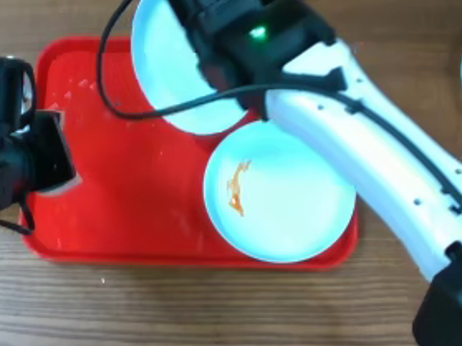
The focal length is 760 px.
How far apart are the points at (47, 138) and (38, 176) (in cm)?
3.7
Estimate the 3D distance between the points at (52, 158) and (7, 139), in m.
0.057
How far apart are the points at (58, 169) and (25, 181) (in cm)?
5.1
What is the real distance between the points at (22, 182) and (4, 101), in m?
0.085
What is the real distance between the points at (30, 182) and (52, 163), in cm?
3.6
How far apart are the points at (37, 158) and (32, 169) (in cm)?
1.9
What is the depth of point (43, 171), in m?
0.718
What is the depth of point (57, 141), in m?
0.714
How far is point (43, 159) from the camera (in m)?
0.716
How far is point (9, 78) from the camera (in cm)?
61.2
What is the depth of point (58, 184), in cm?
72.0
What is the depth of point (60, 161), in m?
0.716
